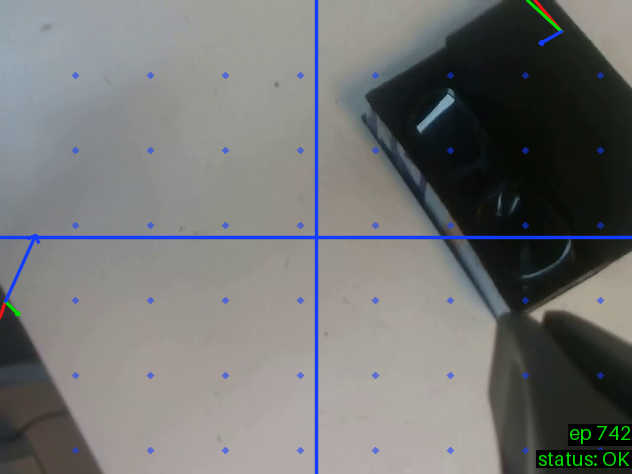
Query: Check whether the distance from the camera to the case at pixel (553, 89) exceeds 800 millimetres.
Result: No.
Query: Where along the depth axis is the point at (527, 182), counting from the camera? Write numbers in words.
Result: Three hundred fifty-four millimetres.
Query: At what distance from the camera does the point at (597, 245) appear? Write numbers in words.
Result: Three hundred thirty-five millimetres.
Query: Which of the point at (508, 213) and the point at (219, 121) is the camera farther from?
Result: The point at (219, 121).
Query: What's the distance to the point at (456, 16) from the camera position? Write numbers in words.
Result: Four hundred thirty-two millimetres.
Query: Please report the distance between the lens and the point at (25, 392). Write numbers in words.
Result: Three hundred ninety-seven millimetres.
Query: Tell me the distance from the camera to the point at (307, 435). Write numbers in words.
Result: Three hundred sixty-four millimetres.
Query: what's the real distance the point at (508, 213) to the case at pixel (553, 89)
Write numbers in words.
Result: Seventy-nine millimetres.
